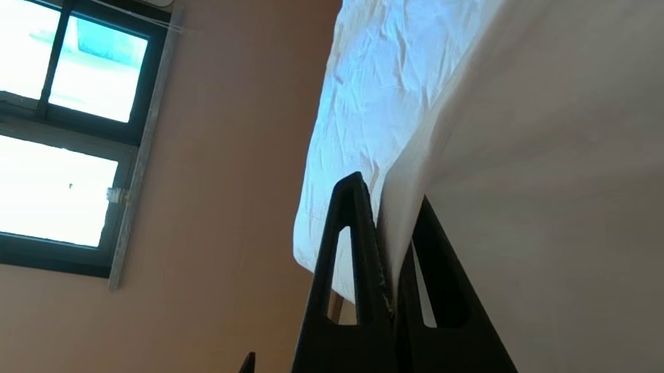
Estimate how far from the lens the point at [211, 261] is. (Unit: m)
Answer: 2.096
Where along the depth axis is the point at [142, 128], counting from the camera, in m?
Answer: 2.046
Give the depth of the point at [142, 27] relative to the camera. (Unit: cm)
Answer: 204.7
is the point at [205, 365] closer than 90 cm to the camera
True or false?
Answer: false
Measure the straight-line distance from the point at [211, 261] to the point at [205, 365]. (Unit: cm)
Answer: 47.0
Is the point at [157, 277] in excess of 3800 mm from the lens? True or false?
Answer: false
